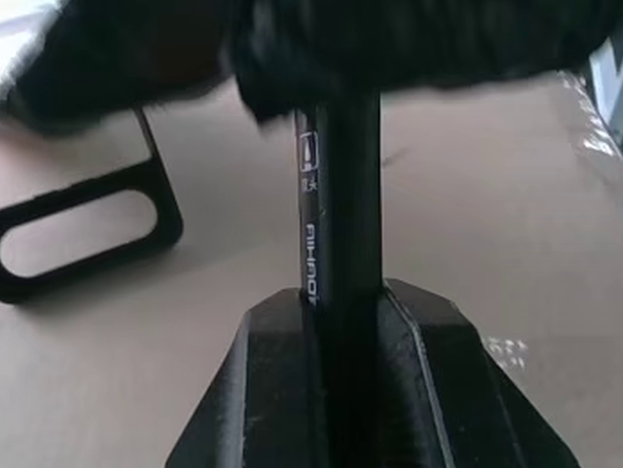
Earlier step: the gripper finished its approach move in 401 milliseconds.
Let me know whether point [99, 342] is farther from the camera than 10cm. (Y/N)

Y

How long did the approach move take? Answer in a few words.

401 milliseconds

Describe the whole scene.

Two dark gripper jaws reach in from the bottom, with a black pen with pale lettering held between them. A blurry dark shape covers the top of the view. Behind them is a brown surface, with a black object that has a rounded slot on the left.

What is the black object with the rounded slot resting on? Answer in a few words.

On the brown surface

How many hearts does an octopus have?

An octopus has three hearts.

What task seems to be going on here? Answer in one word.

Grasping

